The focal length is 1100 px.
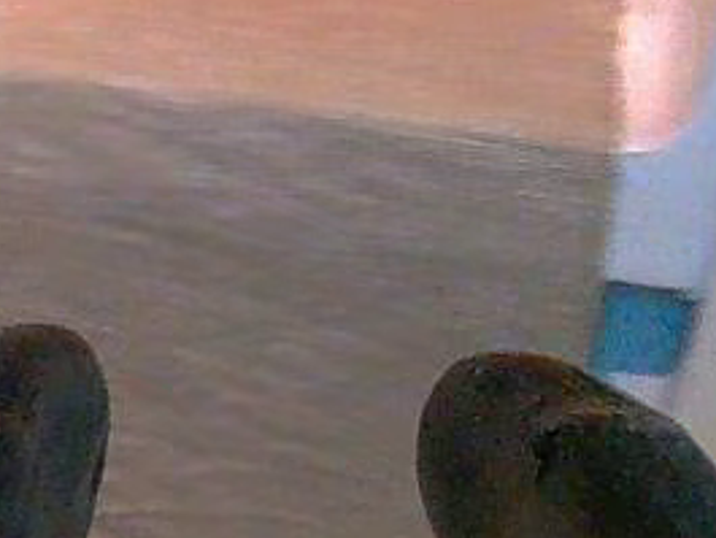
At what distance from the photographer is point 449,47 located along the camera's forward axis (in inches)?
12.98

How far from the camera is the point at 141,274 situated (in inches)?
12.71

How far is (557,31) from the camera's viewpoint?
1.142ft

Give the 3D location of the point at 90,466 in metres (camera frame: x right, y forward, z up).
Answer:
(-0.024, 0.095, -0.018)

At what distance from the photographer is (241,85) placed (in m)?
0.297

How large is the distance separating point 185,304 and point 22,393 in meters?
0.246

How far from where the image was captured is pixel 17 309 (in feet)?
1.130

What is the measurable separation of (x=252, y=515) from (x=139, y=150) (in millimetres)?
135

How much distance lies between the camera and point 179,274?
319 mm

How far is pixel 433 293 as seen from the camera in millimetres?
300

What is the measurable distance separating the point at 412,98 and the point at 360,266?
4.6 cm

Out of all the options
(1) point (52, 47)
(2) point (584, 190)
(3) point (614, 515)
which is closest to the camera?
(3) point (614, 515)

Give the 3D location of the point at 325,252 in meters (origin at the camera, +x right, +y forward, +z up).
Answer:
(-0.010, 0.302, 0.004)

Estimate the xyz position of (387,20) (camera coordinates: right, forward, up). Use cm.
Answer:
(0.8, 35.3, 7.8)

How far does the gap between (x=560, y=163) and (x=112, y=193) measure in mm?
123

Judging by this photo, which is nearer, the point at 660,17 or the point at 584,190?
the point at 584,190

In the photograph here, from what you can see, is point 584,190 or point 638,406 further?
point 584,190

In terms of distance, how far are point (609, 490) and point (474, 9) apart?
0.308 meters

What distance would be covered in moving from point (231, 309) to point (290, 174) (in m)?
0.050

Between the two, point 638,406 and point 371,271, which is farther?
point 371,271

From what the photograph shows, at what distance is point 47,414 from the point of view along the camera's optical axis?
0.080 m

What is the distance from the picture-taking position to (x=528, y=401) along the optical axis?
0.295ft

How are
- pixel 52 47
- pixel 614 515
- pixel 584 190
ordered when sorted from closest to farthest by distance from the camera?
1. pixel 614 515
2. pixel 584 190
3. pixel 52 47
